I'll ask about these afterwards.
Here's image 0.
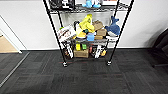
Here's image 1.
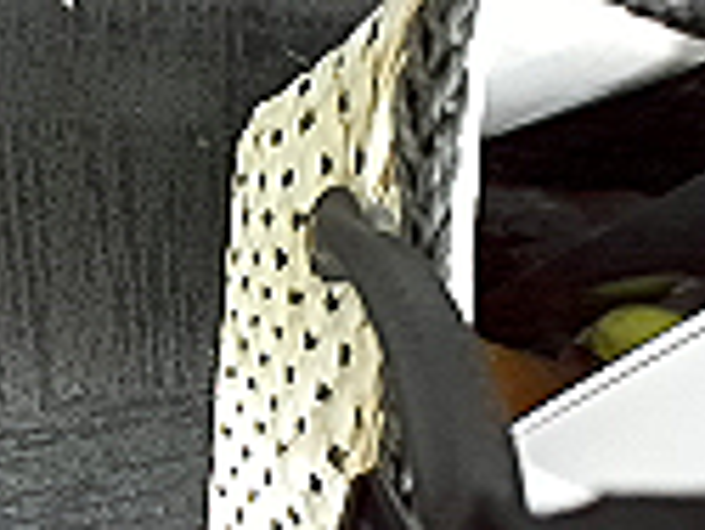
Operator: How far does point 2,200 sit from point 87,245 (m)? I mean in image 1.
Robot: 0.048 m
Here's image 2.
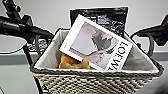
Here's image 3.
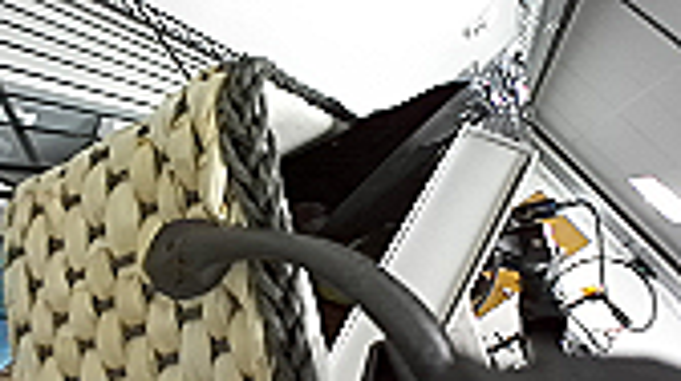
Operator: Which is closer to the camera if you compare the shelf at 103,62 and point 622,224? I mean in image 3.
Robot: the shelf at 103,62
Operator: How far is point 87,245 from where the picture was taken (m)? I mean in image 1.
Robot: 0.280 m
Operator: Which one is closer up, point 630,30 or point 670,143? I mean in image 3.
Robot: point 630,30
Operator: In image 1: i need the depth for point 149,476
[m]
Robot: 0.316 m
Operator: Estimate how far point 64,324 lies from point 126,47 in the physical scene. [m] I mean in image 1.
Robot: 0.162 m
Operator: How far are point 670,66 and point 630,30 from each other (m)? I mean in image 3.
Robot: 0.250 m
